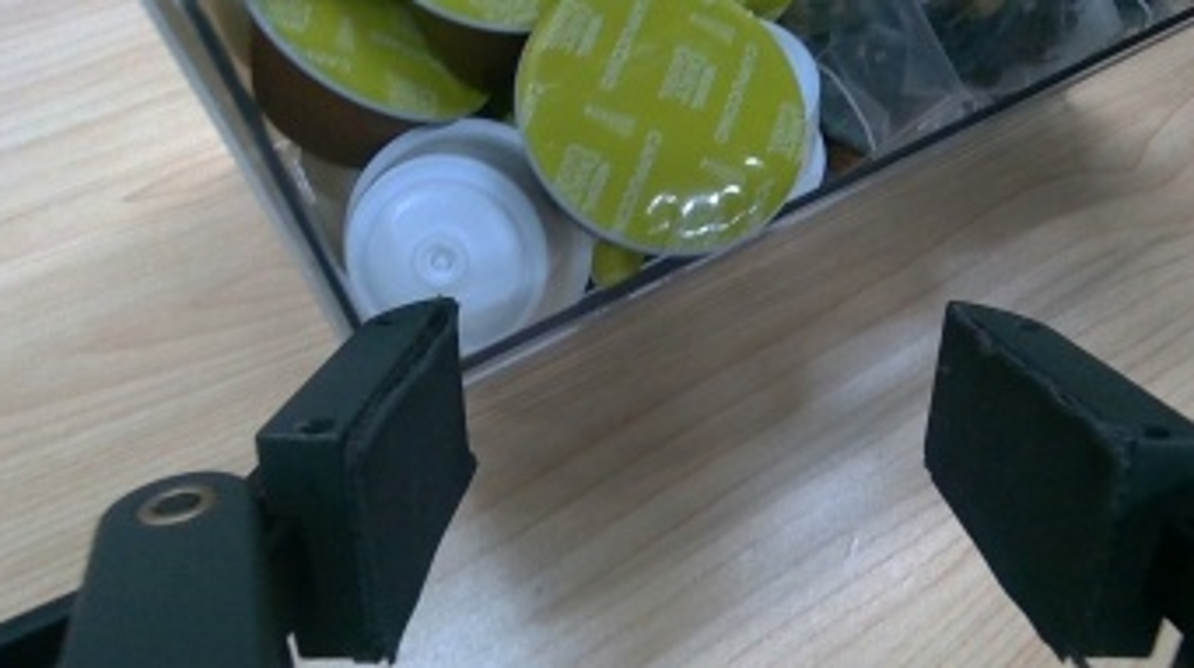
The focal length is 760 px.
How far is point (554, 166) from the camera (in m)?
0.126
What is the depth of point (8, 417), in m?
0.203
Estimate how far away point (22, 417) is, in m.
0.203
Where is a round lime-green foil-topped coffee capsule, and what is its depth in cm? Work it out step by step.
Location: (660, 92)
Endpoints: (554, 8), (765, 218)
Span in the image = √((765 − 554)² + (218 − 8)²) = 298 px
Physical span ≈ 5.1 cm
Depth = focal length × physical span / span in the image = 760 × 5.1 / 298 = 13.0 cm
